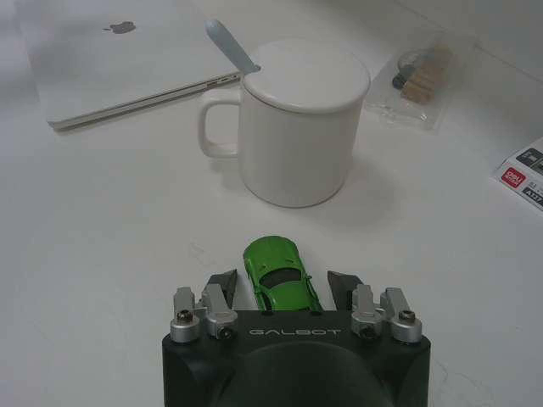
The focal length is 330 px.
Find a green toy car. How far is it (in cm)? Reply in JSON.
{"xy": [280, 279], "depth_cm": 20.9}
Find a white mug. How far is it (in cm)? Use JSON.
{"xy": [300, 105], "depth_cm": 19.6}
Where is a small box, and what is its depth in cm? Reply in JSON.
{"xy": [521, 171], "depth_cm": 27.5}
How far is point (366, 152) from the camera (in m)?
0.312
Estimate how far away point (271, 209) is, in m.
0.268
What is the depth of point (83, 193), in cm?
27.1
